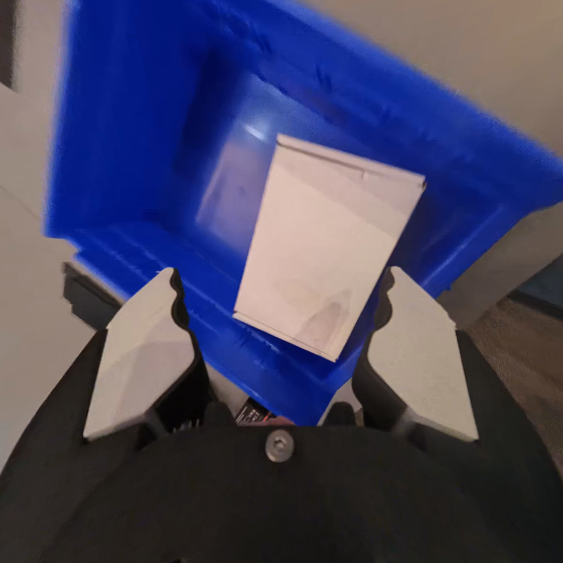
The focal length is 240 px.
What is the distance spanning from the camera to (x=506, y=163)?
4.47 inches

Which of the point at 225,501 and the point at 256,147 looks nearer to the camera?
the point at 225,501

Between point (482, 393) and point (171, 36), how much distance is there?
0.926ft

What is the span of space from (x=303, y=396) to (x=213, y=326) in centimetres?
10.3

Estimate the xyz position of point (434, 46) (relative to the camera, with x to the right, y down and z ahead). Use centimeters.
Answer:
(11.0, -16.9, 17.0)

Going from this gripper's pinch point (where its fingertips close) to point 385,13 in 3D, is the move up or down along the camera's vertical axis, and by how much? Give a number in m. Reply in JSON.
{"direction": "up", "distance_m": 0.186}

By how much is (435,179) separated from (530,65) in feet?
0.285

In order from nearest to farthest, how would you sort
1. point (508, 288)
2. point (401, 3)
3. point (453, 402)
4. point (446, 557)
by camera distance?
1. point (446, 557)
2. point (453, 402)
3. point (401, 3)
4. point (508, 288)

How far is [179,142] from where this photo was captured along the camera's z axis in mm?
247

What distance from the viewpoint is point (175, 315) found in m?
0.090

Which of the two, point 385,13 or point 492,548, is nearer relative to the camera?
point 492,548

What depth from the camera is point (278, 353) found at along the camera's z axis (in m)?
0.234

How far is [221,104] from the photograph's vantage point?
223 mm

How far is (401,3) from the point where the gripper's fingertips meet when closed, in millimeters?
208

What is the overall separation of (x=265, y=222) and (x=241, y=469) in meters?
0.166

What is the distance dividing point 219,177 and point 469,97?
21.6 centimetres

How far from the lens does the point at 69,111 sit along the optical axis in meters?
0.163

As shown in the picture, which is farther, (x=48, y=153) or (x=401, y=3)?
(x=48, y=153)

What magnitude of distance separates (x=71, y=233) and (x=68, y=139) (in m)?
0.079

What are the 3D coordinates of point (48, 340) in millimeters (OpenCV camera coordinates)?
(-439, 112, 445)

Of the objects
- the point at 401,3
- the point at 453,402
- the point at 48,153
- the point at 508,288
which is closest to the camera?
the point at 453,402

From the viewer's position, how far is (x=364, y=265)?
0.584ft

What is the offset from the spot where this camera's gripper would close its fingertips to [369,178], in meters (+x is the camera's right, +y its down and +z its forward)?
(0.059, -0.058, 0.016)

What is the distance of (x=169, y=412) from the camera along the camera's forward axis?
6.3 centimetres

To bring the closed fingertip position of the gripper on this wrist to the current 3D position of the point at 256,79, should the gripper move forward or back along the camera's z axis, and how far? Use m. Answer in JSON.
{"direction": "forward", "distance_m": 0.065}

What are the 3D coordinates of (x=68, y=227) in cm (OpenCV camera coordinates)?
(-18.9, -4.8, 21.0)

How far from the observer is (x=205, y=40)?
0.198m
